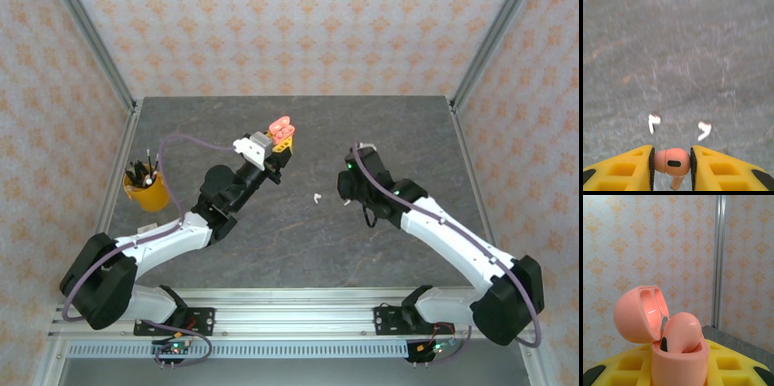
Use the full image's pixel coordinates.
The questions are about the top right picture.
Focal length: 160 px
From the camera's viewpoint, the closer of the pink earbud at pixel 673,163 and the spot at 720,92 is the pink earbud at pixel 673,163.
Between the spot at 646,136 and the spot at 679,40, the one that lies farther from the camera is the spot at 679,40.
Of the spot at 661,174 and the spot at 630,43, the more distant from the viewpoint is the spot at 630,43.
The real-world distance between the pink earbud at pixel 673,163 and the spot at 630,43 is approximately 328 mm.
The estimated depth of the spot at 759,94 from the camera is 280 mm.
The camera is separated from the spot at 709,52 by 320 mm.
